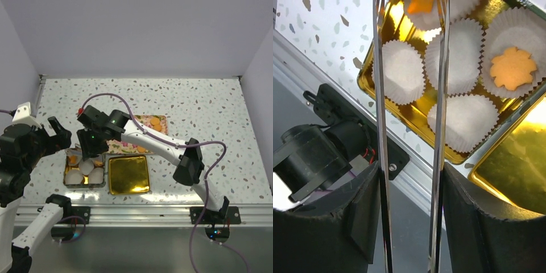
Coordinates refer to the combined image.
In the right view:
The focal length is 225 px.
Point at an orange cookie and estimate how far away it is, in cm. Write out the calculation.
Pixel: (512, 67)
Endpoints: (503, 52), (522, 85)
Apparent size = sqrt((522 - 503)^2 + (85 - 52)^2) = 38 px
Real size ≈ 3.9 cm
Depth = focal length * real size / apparent size = 225 * 3.9 / 38 = 23.1 cm
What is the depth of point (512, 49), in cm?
21.9
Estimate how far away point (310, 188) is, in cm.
26.8
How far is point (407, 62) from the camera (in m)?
0.27
